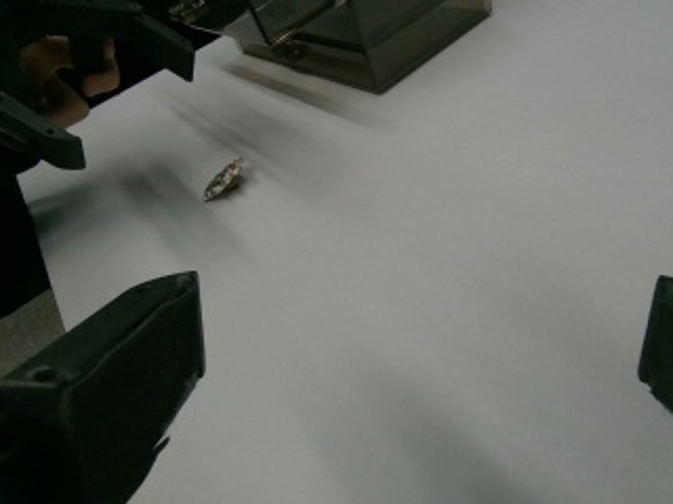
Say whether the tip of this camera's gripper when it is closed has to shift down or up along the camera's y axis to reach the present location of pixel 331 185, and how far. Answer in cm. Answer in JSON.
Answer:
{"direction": "up", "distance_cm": 4.8}

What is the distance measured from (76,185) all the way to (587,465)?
1.452 ft

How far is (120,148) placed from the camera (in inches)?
17.69

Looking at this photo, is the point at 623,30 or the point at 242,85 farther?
the point at 242,85

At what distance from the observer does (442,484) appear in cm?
15.1

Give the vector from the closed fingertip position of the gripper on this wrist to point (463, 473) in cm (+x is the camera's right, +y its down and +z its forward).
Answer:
(2.5, 6.8, 3.9)

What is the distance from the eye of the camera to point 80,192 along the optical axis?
41.4 cm

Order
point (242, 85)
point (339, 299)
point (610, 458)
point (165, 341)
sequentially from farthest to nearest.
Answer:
point (242, 85), point (339, 299), point (610, 458), point (165, 341)

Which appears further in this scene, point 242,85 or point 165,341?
point 242,85

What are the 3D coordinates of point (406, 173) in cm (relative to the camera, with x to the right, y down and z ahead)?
(4.2, -4.7, 26.8)

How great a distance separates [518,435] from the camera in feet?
0.497

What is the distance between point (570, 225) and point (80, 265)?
0.313 m

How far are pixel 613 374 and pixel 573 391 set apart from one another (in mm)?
15

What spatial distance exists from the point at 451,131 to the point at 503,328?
147 millimetres

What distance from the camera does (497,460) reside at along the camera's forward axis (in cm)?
14.9

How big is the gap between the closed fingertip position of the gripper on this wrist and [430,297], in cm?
9.7

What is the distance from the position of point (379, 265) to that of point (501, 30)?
0.783ft

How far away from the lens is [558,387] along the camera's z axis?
157mm

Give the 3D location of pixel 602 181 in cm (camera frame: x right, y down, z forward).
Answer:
(12.8, -3.4, 21.0)

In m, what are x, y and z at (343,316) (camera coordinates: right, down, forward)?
(0.004, 0.030, 0.215)

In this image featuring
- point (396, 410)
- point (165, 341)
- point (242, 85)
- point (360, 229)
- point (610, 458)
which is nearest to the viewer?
point (165, 341)

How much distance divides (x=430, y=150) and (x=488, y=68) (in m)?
0.093

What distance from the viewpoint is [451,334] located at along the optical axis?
18.7 centimetres

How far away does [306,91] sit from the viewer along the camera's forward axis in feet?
1.283

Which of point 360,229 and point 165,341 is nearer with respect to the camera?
point 165,341

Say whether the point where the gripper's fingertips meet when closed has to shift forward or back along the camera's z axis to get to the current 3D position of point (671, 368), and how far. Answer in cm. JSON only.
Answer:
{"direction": "back", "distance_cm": 3.2}

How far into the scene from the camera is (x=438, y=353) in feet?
0.601
